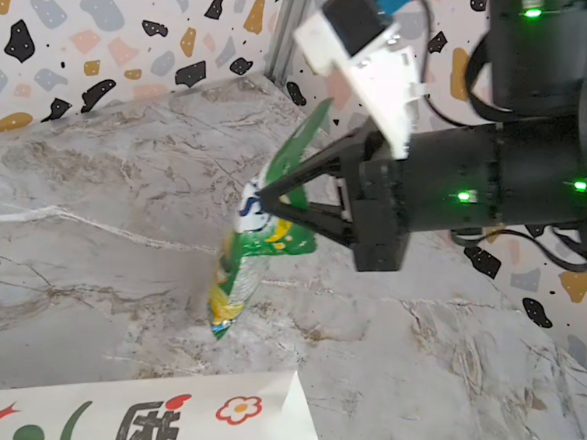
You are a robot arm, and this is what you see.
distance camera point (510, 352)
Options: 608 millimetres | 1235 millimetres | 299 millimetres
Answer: 608 millimetres
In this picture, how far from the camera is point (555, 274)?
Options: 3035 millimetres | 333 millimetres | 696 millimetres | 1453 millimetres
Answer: 696 millimetres
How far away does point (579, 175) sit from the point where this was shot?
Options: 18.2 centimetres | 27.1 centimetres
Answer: 27.1 centimetres
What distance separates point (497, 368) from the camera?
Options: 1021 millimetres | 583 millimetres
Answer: 583 millimetres
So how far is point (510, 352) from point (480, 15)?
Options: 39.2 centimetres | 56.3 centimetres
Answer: 39.2 centimetres
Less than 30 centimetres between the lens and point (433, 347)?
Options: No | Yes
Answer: No
